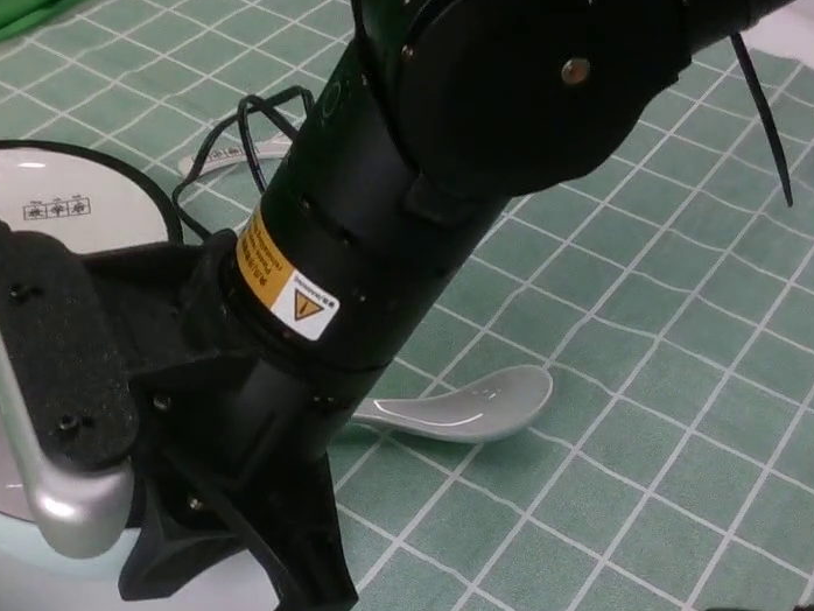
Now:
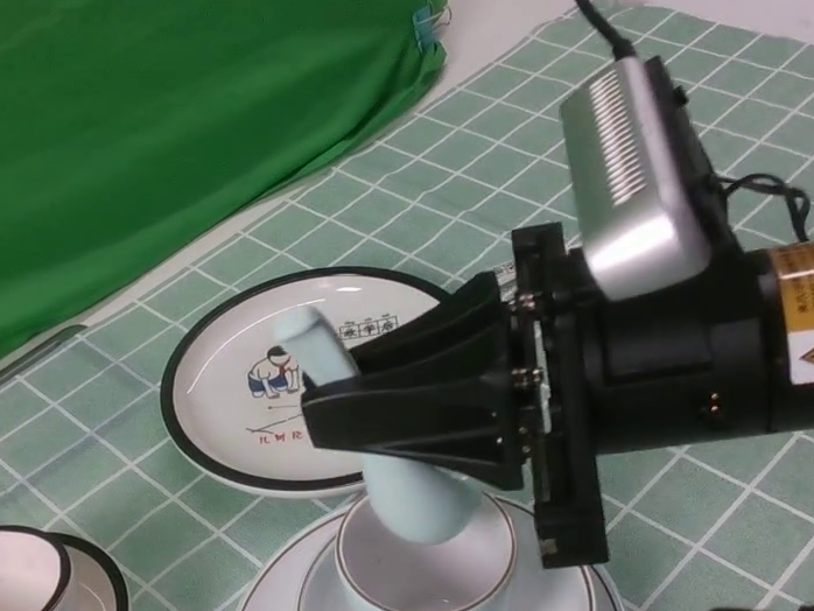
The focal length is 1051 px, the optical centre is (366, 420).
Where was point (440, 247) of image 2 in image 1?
[141, 131]
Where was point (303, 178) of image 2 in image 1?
out of view
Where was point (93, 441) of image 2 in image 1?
out of view
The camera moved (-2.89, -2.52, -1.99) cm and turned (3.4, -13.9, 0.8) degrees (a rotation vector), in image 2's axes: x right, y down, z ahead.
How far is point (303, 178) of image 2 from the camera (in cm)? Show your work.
Same point in image 1: out of view, so can't triangulate
Estimated depth ~ 79.3 cm
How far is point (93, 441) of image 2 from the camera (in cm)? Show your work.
Same point in image 1: out of view, so can't triangulate
Estimated depth ~ 61.8 cm
